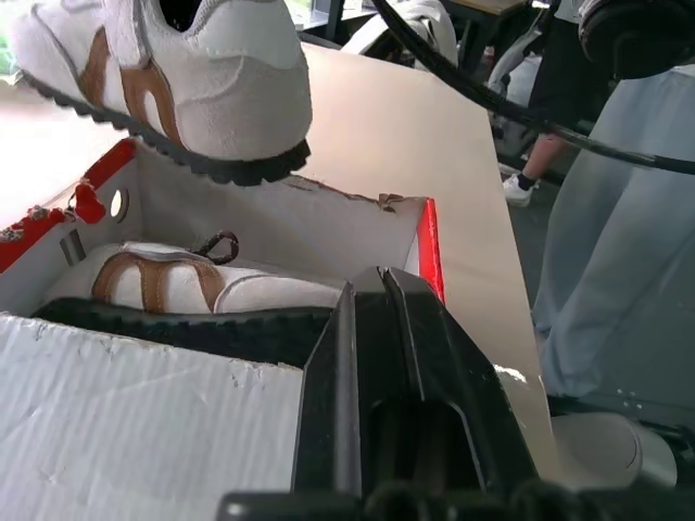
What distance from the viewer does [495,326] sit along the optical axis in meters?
0.300

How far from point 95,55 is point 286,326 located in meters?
0.125

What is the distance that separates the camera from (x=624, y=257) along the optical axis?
0.896m

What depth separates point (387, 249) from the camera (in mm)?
272

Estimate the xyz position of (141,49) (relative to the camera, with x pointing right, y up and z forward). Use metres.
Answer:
(-0.070, 0.073, 0.144)

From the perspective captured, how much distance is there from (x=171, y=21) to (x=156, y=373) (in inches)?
4.63

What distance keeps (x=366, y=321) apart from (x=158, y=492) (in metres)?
0.092

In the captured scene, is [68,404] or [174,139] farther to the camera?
[174,139]

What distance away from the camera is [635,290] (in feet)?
3.029

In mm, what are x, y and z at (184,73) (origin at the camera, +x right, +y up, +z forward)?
(-55, 64, 144)

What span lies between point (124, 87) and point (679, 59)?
0.274 m

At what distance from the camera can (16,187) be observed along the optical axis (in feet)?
1.053

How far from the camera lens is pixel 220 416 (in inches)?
5.08

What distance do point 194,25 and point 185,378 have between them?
0.370 feet

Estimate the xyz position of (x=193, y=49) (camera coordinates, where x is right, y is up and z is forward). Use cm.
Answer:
(-5.0, 7.0, 13.8)

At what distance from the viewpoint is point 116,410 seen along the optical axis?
126mm

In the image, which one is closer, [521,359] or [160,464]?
[160,464]

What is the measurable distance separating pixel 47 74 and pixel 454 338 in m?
0.194

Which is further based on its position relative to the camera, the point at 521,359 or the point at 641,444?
the point at 641,444

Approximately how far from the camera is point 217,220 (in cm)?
27.2

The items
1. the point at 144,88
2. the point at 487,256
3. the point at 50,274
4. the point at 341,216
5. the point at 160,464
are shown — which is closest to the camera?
the point at 160,464

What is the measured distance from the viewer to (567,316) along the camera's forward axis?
3.492 ft

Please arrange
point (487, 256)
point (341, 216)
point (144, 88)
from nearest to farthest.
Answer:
point (144, 88), point (341, 216), point (487, 256)
